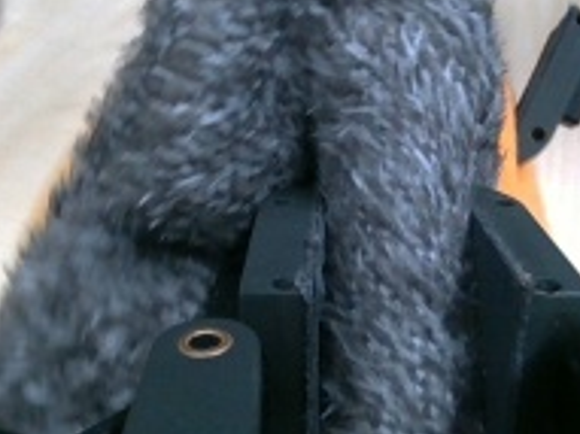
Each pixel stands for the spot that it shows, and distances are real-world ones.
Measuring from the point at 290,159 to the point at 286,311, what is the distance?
0.028 meters

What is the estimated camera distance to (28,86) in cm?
25.7

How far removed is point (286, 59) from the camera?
0.294 feet

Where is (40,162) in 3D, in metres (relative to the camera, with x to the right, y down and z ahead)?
(-0.087, -0.019, 0.236)

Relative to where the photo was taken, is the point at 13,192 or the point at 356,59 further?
the point at 13,192

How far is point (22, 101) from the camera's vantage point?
0.252 meters

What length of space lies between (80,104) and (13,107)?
0.023 meters

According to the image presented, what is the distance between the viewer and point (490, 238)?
0.084 m

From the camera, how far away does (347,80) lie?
0.284 feet

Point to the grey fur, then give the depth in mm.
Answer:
(323, 89), 89 mm

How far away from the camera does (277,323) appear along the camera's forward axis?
2.93 inches

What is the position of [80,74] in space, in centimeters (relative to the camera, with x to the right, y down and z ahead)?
(-8.3, -5.7, 26.5)

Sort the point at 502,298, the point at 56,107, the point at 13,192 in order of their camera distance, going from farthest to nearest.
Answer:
1. the point at 56,107
2. the point at 13,192
3. the point at 502,298

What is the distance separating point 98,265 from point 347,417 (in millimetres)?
41

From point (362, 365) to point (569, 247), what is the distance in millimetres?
188

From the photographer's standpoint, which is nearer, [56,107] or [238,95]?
[238,95]

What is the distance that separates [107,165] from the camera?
0.305 feet

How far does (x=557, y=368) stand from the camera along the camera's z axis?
7.5cm
